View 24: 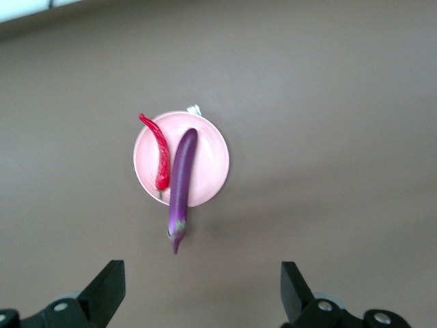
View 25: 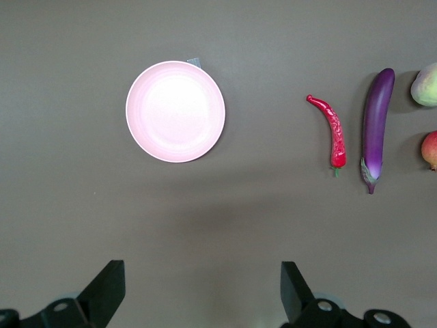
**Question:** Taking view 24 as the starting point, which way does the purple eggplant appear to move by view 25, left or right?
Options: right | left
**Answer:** right

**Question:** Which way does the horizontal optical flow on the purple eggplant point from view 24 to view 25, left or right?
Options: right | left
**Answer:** right

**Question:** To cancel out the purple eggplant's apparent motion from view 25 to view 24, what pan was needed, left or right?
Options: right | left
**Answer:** left

